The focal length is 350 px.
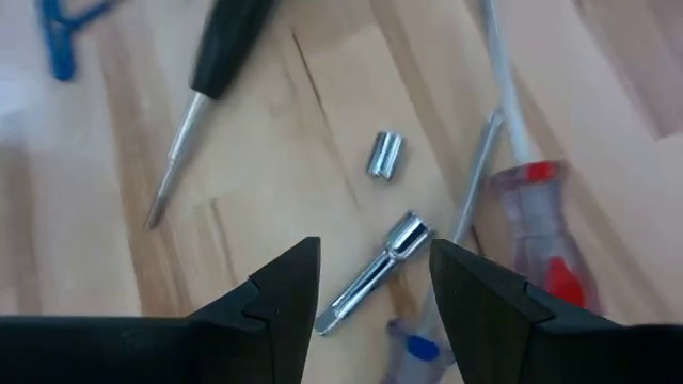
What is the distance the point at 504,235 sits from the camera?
156 mm

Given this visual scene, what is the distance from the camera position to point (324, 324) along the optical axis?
0.164m

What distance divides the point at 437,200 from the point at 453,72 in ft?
0.218

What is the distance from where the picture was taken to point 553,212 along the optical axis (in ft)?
0.432

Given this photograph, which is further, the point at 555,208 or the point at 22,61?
the point at 22,61

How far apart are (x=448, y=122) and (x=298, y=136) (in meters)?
0.079

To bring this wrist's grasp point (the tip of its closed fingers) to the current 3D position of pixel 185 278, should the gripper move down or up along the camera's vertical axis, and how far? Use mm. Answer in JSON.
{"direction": "down", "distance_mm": 27}

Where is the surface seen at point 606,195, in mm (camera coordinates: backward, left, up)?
(-150, -115, 0)

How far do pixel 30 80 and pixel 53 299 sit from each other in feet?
0.512

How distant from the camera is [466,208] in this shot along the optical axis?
6.38 inches

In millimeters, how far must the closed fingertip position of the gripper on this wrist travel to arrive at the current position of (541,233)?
70

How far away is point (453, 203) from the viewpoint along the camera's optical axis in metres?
0.164

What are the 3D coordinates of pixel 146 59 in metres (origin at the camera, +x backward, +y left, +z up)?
(-0.222, 0.128, 0.088)

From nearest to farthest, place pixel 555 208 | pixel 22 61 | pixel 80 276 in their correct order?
pixel 555 208, pixel 80 276, pixel 22 61

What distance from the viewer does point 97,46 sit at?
0.233 meters

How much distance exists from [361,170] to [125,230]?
5.70 inches

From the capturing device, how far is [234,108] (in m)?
0.200

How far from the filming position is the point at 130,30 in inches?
9.02

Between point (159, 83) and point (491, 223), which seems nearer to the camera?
point (491, 223)

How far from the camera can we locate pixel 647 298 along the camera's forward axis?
14.0 cm

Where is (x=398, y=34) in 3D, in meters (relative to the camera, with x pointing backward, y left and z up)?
(-0.185, -0.029, 0.086)

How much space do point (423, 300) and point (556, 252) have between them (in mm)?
60

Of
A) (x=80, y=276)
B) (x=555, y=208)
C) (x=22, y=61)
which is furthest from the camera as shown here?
(x=22, y=61)

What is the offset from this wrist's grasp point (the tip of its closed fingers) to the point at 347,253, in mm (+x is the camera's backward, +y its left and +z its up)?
(-61, 9, -10)

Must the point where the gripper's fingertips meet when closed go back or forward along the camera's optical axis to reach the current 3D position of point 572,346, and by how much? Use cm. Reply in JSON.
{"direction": "back", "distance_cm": 6.1}

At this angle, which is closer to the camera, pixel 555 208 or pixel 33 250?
pixel 555 208
